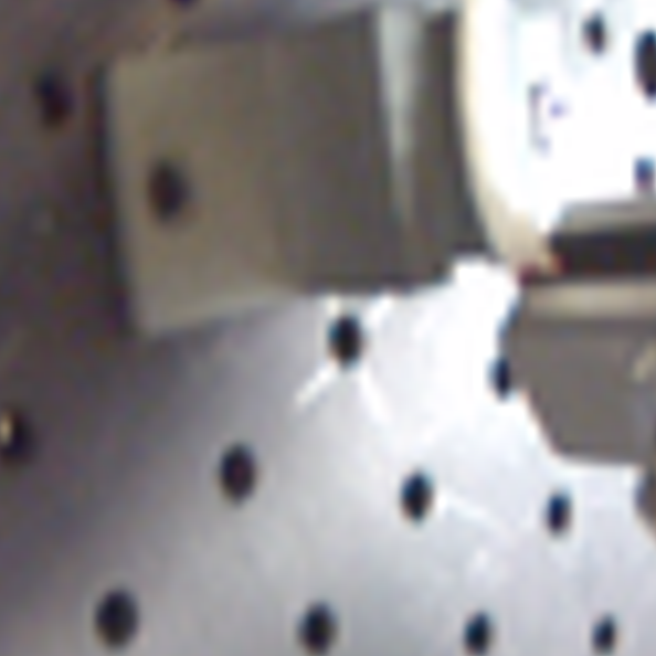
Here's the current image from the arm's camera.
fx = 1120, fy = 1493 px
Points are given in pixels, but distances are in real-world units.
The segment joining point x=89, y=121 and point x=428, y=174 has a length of five centimetres.
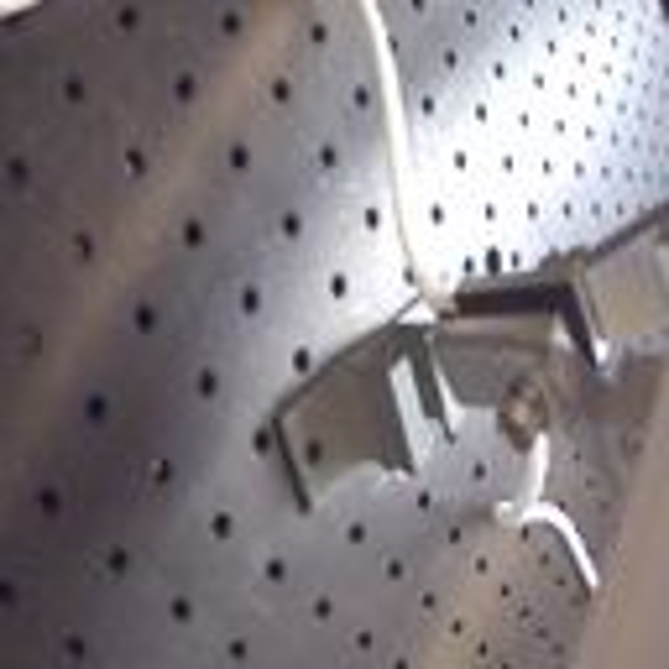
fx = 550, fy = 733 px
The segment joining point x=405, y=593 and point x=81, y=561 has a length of thirteen centimetres.
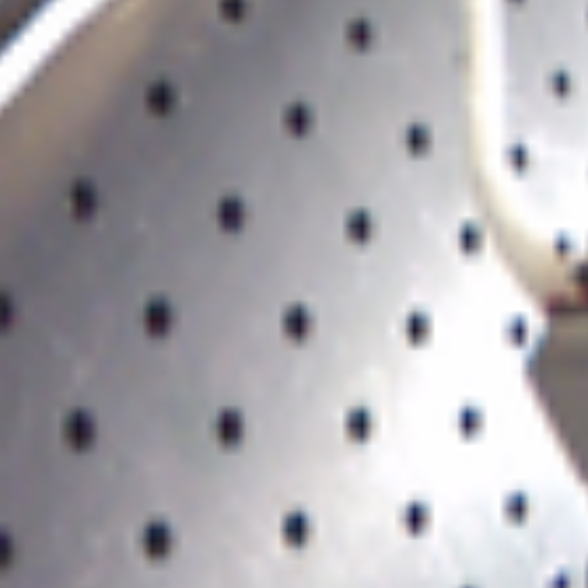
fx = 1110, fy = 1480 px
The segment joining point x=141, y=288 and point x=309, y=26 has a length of six centimetres.
